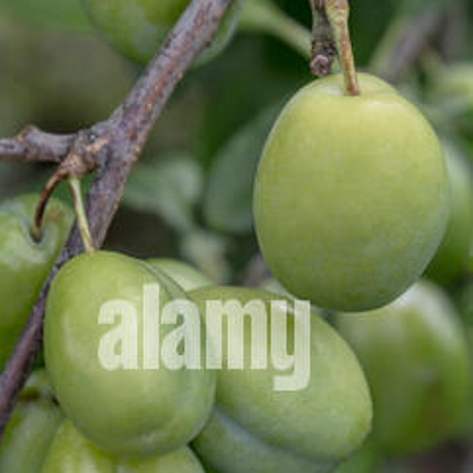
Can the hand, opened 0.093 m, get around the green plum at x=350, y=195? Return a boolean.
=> true
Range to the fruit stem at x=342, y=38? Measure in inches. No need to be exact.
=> approximately 11 in
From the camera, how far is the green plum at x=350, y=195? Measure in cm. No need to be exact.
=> approximately 27 cm
